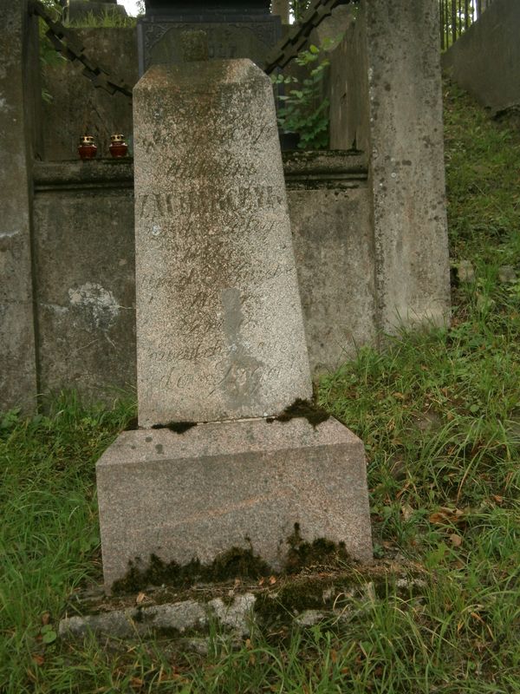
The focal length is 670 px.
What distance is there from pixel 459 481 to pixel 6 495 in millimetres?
2233

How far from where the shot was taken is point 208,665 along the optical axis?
1940 millimetres

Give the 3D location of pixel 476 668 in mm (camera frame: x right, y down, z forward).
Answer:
(636, 944, 1956)

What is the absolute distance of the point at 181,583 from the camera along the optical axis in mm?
2189

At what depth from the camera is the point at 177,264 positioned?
7.68 ft

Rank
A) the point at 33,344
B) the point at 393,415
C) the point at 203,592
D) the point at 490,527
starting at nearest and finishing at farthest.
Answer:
the point at 203,592, the point at 490,527, the point at 393,415, the point at 33,344

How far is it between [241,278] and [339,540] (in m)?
0.96

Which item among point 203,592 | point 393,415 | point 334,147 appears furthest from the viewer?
point 334,147

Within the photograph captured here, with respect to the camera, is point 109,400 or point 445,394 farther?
point 109,400

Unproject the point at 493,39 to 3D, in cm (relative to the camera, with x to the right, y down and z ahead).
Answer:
(249, -327, 709)

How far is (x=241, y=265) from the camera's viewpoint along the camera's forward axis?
7.74 feet

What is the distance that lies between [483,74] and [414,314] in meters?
4.48

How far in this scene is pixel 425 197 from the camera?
4.28 meters

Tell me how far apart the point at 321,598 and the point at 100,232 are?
294cm

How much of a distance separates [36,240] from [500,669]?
11.6 feet

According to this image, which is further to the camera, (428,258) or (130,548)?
(428,258)

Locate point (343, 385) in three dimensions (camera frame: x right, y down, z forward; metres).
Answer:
(0.51, 0.23, 4.02)

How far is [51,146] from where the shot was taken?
5.57 meters

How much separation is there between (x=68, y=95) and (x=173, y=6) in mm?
1292

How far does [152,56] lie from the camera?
5.69 m

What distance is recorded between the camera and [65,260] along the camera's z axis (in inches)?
168

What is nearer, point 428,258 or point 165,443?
point 165,443

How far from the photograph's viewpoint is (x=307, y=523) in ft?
7.35
